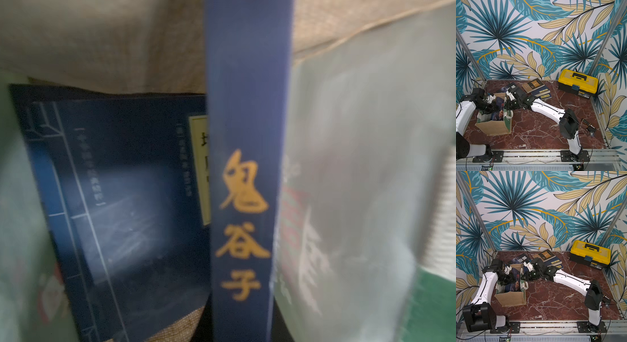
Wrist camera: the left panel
measured depth of the point at (439,306) (millimeters): 64
measured depth of the point at (179,291) (millimeters): 184
measured depth of the point at (91,141) (millimeters): 137
measured depth of the point at (359,37) (millimeters): 67
measured depth of the point at (133,133) (millimeters): 143
measured depth of the point at (169,260) (millimeters): 171
range to the point at (87,323) (millimeters): 170
